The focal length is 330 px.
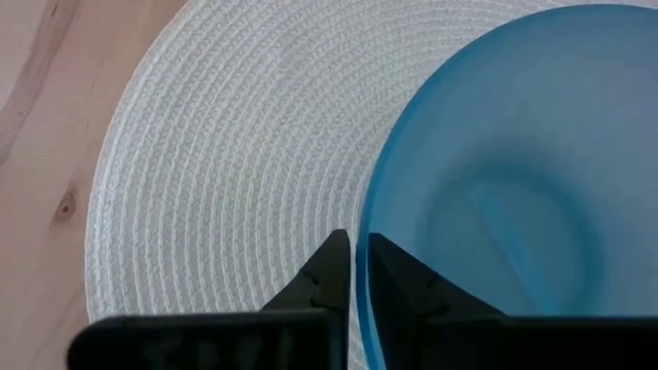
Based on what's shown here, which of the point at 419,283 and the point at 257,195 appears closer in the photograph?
the point at 419,283

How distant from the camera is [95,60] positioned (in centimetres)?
17.2

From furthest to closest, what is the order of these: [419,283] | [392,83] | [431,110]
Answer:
[392,83] → [431,110] → [419,283]

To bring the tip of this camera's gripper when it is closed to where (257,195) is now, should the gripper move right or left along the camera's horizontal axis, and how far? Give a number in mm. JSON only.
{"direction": "left", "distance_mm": 47}

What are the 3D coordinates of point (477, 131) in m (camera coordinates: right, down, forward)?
(0.066, -0.027, 0.149)

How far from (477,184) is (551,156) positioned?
0.04 meters

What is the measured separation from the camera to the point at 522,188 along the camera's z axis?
6.65 inches

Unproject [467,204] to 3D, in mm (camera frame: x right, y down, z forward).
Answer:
(68, 7, 167)

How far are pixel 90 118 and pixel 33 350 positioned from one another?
112mm

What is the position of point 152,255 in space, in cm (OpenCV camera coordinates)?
(-8.6, 3.1, 15.9)

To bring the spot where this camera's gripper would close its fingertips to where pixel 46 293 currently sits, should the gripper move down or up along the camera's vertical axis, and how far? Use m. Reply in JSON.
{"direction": "down", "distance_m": 0.029}

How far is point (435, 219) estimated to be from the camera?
0.16m

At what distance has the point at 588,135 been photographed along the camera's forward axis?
0.15 meters

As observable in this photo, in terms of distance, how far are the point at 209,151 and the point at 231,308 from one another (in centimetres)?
7.8

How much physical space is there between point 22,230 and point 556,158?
0.857 ft

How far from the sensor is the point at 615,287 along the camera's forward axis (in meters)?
0.16

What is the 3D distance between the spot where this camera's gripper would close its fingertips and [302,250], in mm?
62

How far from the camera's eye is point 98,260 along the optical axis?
15.7 centimetres

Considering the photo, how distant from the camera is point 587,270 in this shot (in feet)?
0.55

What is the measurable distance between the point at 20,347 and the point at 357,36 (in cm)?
22.3

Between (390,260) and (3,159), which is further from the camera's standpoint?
(3,159)

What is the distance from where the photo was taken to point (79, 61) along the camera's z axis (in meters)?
0.17

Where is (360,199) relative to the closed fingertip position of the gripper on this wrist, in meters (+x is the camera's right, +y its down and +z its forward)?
(0.005, -0.014, 0.062)

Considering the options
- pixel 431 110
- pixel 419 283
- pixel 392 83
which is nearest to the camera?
pixel 419 283

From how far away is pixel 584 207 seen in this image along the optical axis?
0.17 m

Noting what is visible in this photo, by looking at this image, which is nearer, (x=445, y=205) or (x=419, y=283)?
(x=419, y=283)

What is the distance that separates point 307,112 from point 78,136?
0.12 m
